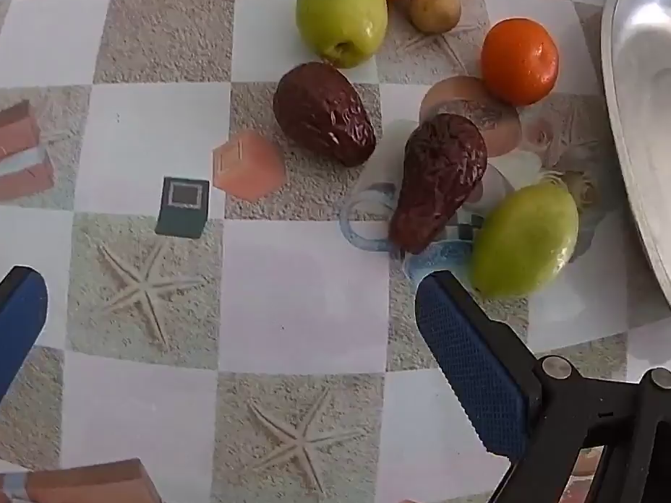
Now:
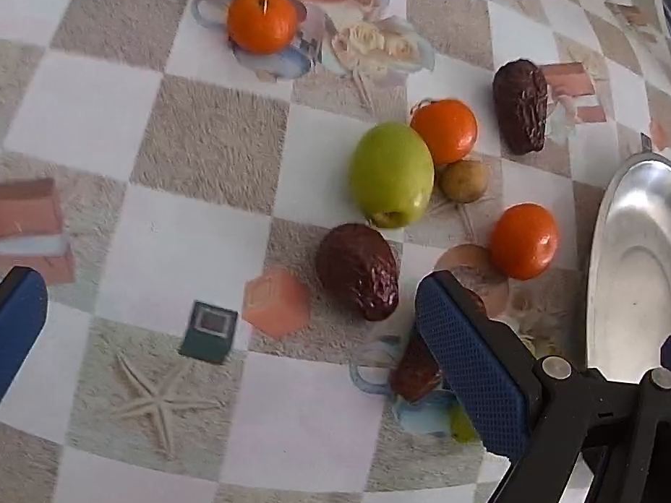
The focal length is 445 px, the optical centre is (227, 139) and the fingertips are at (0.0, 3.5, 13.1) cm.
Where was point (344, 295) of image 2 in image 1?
[308, 138]
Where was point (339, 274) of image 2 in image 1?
[291, 113]
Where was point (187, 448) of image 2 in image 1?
[180, 335]
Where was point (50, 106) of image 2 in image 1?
[19, 43]
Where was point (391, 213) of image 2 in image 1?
[341, 45]
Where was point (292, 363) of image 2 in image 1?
[274, 226]
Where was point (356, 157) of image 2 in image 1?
[299, 2]
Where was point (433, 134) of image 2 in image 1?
out of view
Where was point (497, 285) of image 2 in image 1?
[503, 119]
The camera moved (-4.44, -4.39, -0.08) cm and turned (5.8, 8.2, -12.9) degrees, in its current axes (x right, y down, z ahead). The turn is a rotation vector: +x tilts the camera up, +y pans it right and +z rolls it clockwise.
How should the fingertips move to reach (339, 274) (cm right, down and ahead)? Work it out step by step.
In image 1: (291, 113)
Lens distortion: small
Corrected for the turn = (291, 113) rotated by (-5.8, -8.2, 12.9) degrees = (226, 166)
Shift in x = 226 − 339 = -113 px
Pixels from centre = 226 − 227 = -1 px
Depth = (focal length × move right − pixels from centre × move ahead) ÷ shift = (445 × (-4.44) − (-1) × (-0.08)) ÷ (-113) = (-1975.8 − 0.08) ÷ (-113) = -1975.88 ÷ (-113) = 17.5 cm
Right of the camera ≈ 4.7 cm
Down from the camera ≈ 5.6 cm
From the fingertips = (right, down, depth) − fingertips = (4.7, 5.6, 17.5) − (0.0, 3.5, 13.1) = (4.7, 2.1, 4.4) cm
Between the fingers? no
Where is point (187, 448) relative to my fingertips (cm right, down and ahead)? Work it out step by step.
In image 1: (180, 335)
Lens distortion: large, but it mostly cancels out here
Corrected for the turn = (180, 335) rotated by (-5.8, -8.2, 12.9) degrees = (58, 374)
Shift in x = 58 − 187 = -129 px
Pixels from centre = 58 − 227 = -169 px
Depth = (focal length × move right − pixels from centre × move ahead) ÷ shift = (445 × (-4.44) − (-169) × (-0.08)) ÷ (-129) = (-1975.8 − 13.52) ÷ (-129) = -1989.32 ÷ (-129) = 15.4 cm
Right of the camera ≈ -1.7 cm
Down from the camera ≈ 13.0 cm
From the fingertips = (right, down, depth) − fingertips = (-1.7, 13.0, 15.4) − (0.0, 3.5, 13.1) = (-1.7, 9.5, 2.3) cm
Between the fingers? no
